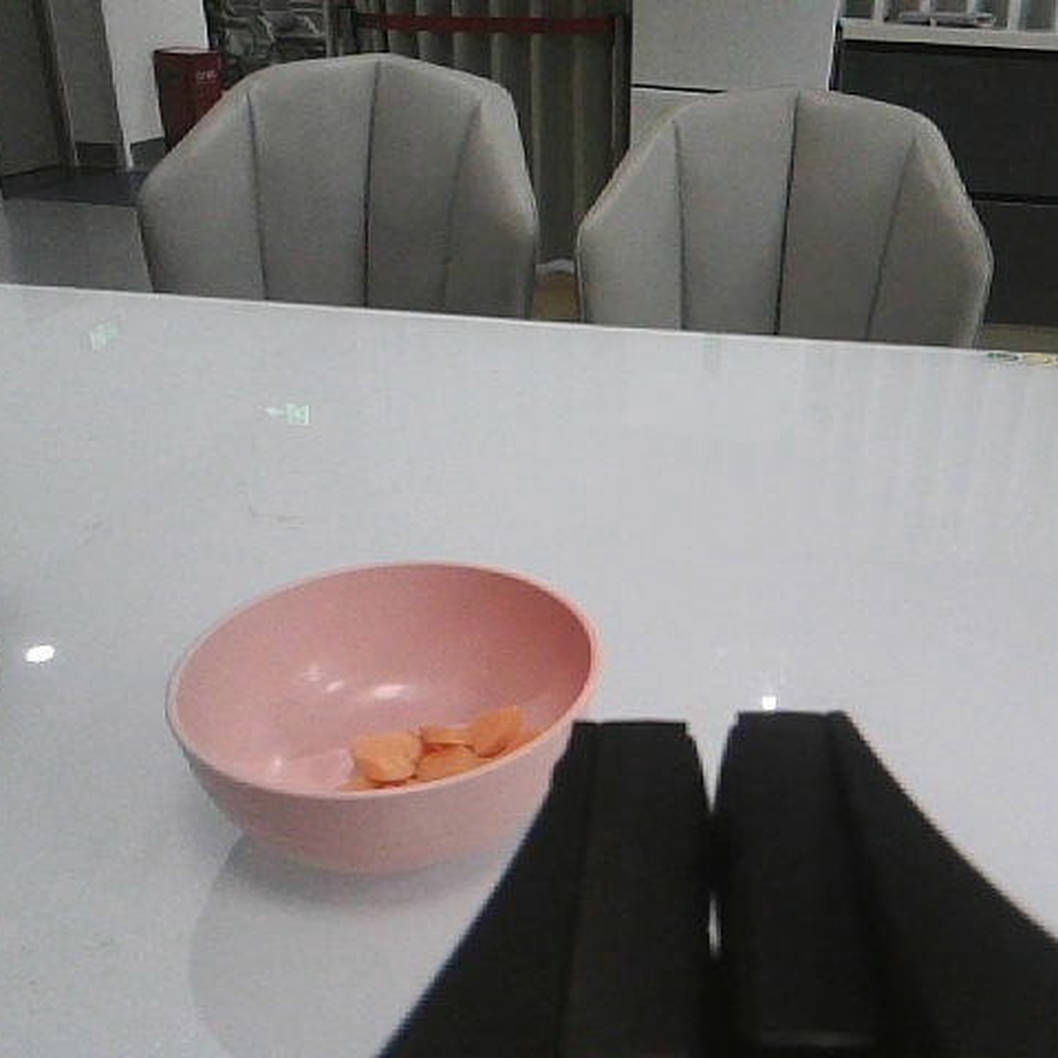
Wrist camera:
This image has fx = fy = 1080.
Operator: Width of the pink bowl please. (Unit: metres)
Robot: The estimated width of the pink bowl is 0.122 m.
